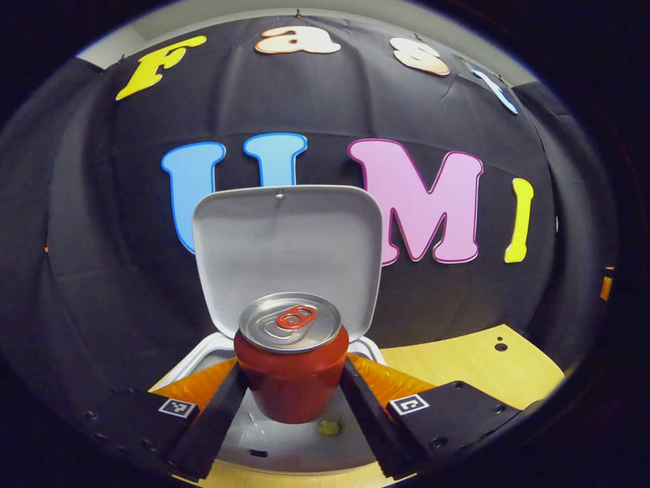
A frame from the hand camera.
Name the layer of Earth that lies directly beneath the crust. The mantle
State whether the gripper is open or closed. The gripper is partly open, with its fingers on either side of a can.
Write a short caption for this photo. Robot gripper with a red can
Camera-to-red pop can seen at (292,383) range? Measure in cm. 8.5
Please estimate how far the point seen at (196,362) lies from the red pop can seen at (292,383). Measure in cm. 16.4
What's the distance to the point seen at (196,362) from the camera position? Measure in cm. 17.0
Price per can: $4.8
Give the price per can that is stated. $4.8
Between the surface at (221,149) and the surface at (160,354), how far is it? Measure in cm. 81.6
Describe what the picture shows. A gripper holds a red drink can in front of an open pale grey container, with large colourful letters on a black curtain behind.
